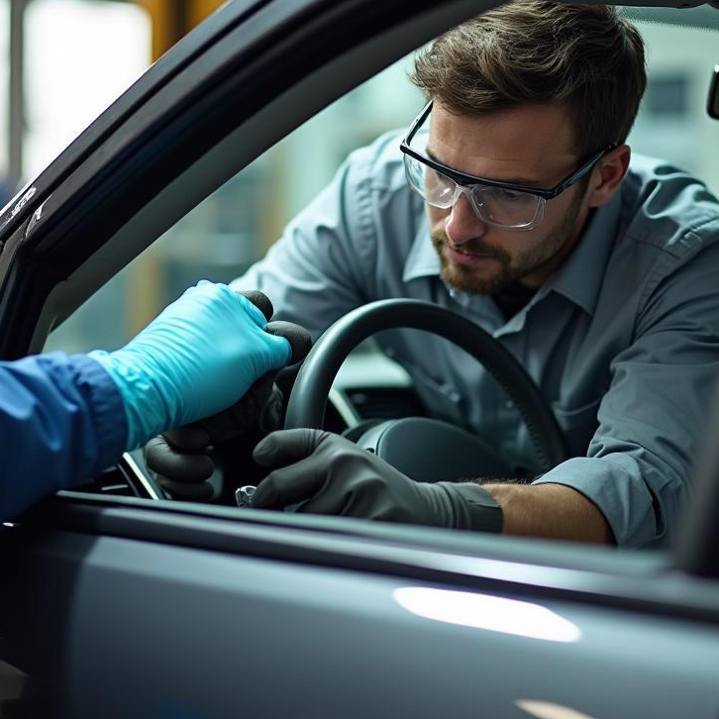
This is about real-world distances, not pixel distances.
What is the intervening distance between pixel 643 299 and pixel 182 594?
121 cm

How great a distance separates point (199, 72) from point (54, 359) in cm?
31

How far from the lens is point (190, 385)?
4.22 feet

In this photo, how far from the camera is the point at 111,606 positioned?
38.9 inches

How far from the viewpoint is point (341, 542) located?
3.03 feet

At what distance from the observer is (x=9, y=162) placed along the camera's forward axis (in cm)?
864

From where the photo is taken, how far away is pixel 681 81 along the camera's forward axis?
6.07m

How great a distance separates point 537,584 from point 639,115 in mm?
1542

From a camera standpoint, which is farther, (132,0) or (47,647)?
(132,0)

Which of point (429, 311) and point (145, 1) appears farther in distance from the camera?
point (145, 1)

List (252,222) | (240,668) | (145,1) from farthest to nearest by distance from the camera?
(252,222) > (145,1) > (240,668)

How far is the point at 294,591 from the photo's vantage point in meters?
0.90

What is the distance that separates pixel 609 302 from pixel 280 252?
723mm

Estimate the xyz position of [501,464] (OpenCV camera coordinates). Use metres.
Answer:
(0.23, 0.17, 1.86)

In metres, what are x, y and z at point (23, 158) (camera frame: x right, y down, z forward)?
(-2.51, -1.49, 8.71)

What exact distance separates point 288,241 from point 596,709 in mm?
1743

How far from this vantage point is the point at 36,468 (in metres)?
1.05

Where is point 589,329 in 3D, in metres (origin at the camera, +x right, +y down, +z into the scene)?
(0.40, -0.05, 2.04)

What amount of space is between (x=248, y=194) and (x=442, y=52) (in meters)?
4.98

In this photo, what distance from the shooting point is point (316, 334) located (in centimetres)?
230

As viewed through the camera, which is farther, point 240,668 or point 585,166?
point 585,166

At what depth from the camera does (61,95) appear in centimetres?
855

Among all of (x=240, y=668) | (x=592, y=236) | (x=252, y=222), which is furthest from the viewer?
(x=252, y=222)
